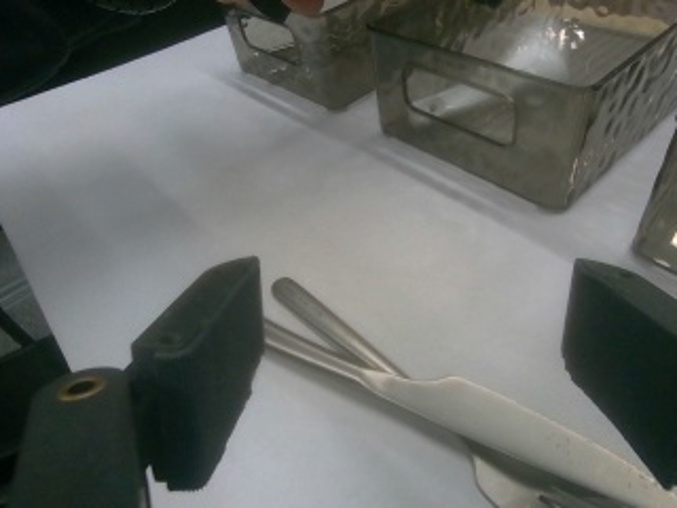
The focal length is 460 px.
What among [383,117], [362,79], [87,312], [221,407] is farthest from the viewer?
[362,79]

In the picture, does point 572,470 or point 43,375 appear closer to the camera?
point 572,470

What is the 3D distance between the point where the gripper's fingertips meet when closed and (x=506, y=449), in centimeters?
9.4

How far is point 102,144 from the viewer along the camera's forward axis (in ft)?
1.279

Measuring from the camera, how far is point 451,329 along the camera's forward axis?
0.701ft

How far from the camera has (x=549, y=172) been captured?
239 mm

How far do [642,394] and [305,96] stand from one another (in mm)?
358

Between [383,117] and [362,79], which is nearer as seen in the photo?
[383,117]

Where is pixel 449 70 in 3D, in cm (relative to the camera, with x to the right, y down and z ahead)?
(6.2, -10.2, 25.1)

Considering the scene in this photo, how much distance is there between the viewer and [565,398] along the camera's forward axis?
0.181 meters

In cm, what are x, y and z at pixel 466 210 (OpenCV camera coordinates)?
(7.7, -2.6, 26.9)

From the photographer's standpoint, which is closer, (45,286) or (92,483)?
(92,483)

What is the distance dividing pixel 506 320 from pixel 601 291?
134mm

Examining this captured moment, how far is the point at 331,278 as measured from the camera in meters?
0.249

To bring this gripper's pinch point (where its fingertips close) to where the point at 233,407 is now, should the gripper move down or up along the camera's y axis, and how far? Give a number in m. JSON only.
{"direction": "down", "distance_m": 0.021}

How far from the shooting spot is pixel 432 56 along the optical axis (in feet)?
0.839

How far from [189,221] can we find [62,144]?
7.08 inches

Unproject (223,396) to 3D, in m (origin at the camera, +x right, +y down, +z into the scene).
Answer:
(-0.019, 0.024, 0.078)

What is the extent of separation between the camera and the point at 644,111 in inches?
10.29

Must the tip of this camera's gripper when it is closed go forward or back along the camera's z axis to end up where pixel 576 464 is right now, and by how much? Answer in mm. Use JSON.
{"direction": "forward", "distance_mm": 39}

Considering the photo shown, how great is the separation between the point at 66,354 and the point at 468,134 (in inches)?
9.78

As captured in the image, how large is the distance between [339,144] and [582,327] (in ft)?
0.885

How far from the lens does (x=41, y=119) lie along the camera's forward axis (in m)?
0.438

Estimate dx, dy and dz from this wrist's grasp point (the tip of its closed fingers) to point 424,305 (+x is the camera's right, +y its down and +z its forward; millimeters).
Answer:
(26, 19, 114)

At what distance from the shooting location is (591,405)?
177 millimetres

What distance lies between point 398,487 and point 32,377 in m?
0.346

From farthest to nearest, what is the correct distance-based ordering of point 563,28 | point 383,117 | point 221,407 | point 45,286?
point 563,28
point 383,117
point 45,286
point 221,407
